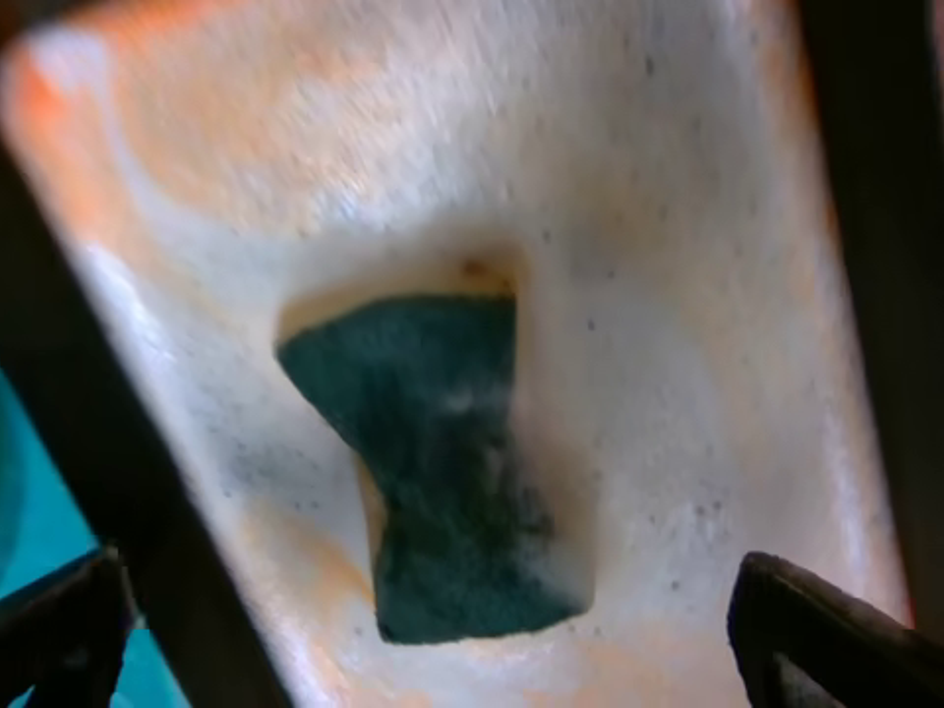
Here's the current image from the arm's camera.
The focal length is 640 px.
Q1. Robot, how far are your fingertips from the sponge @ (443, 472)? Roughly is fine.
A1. Around 53 mm

